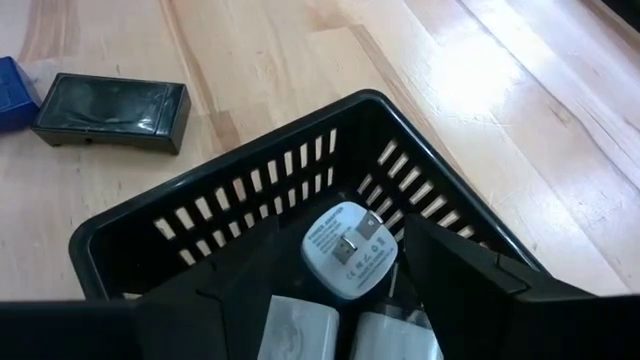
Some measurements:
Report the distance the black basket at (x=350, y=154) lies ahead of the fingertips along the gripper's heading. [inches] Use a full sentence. Moving straight along its axis, the tool tip reaches the level of the black basket at (x=350, y=154) after 1.5 in.
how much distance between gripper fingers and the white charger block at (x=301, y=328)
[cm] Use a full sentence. The white charger block at (x=301, y=328) sits 3.4 cm from the gripper's fingertips.
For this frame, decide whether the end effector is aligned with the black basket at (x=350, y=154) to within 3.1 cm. yes
